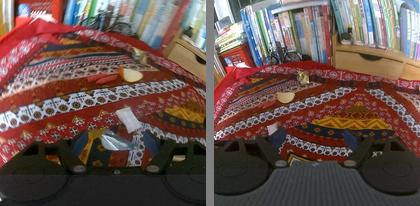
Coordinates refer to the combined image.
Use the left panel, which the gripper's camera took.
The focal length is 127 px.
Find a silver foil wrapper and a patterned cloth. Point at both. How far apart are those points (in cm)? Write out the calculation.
Silver foil wrapper: pixel (116, 143), depth ≈ 18.7 cm
Patterned cloth: pixel (59, 103), depth ≈ 19.6 cm
Gap in the image plane ≈ 11.3 cm
Depth gap = 19.6 - 18.7 = 0.9 cm
Total distance = √(gap in the image plane² + depth gap²) = √(11.3² + 0.9²) = 11.3 cm
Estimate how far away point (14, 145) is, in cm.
13.5
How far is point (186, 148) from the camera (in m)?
0.080
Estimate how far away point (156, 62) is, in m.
0.360
